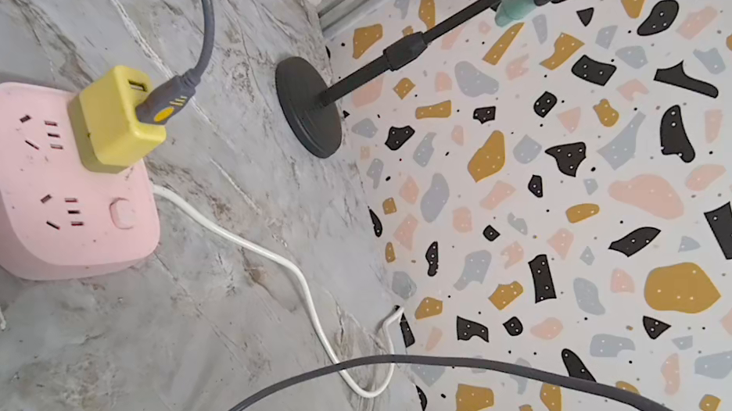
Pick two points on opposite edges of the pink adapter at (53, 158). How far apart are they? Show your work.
Actual size ≈ 10.0 cm
Opposite edges: (35, 85), (82, 276)
Size in pixels = sqrt((82 - 35)^2 + (276 - 85)^2) = 197 px
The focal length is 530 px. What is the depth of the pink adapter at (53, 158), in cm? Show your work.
Distance from the camera = focal length * actual size / size in pixels = 530 * 10.0 / 197 = 26.9 cm
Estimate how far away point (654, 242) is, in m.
0.57
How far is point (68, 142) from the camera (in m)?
0.29
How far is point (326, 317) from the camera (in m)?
0.52
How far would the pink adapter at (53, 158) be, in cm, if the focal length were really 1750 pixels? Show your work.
Distance from the camera = focal length * actual size / size in pixels = 1750 * 10.0 / 197 = 88.8 cm
